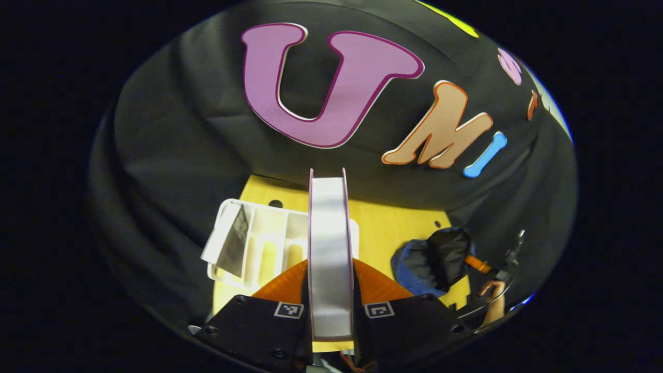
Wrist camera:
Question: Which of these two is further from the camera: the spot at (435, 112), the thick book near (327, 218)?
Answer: spot at (435, 112)

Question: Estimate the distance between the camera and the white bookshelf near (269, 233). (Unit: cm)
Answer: 48.4

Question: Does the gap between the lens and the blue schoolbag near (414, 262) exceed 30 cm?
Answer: Yep

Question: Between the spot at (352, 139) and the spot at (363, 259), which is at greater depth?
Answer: spot at (363, 259)

